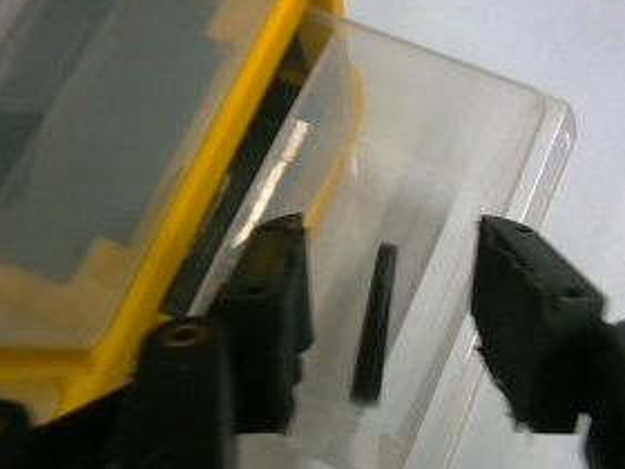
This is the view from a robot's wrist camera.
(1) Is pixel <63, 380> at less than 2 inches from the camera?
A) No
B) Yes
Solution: A
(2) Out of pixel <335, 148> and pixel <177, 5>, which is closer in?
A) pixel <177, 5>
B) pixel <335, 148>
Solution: A
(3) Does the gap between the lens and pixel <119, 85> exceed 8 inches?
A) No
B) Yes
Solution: A
